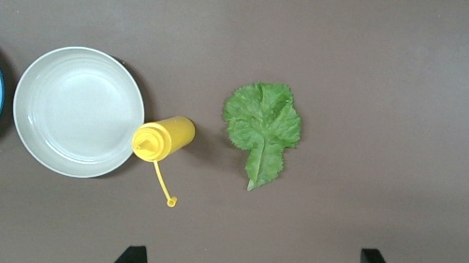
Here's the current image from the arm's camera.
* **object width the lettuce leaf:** 108 mm
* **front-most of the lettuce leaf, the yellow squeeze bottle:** the yellow squeeze bottle
